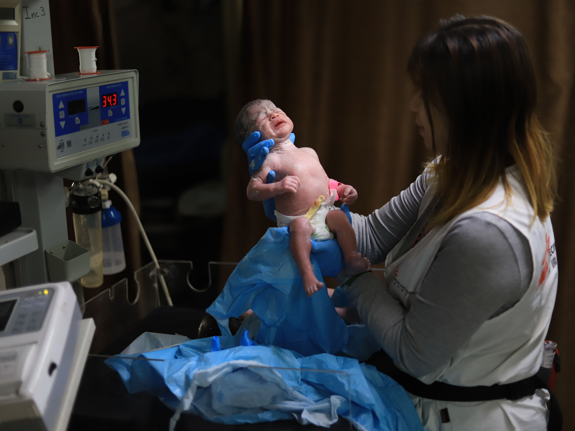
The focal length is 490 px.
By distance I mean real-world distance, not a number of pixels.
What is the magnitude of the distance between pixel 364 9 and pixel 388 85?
295 mm

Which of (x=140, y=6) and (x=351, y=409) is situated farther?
(x=140, y=6)

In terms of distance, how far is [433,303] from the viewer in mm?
928

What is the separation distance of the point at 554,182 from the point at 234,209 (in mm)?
1303

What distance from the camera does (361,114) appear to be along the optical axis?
1.96 meters

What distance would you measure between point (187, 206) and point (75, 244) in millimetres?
823

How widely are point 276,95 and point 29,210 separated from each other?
1.06 m

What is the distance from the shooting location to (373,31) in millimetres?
1871

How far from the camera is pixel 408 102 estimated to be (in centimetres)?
191

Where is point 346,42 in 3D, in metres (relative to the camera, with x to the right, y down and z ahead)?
(0.23, -0.67, 1.90)

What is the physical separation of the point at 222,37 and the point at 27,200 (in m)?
1.06

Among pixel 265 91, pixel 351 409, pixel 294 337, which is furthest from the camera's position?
pixel 265 91

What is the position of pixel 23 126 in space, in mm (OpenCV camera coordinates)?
(-627, -212, 1179)

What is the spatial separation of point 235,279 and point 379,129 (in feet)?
3.38

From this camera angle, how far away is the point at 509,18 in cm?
178

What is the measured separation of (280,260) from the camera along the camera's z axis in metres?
1.14

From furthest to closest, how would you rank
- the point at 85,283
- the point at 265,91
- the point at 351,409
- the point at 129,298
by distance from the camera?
the point at 129,298
the point at 265,91
the point at 85,283
the point at 351,409

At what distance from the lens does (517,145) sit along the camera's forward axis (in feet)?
3.18

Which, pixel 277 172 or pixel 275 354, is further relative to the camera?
pixel 277 172

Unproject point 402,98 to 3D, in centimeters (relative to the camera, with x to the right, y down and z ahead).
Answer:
(45, -45, 192)

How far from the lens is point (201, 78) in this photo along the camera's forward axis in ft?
6.77

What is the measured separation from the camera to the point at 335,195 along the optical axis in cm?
130
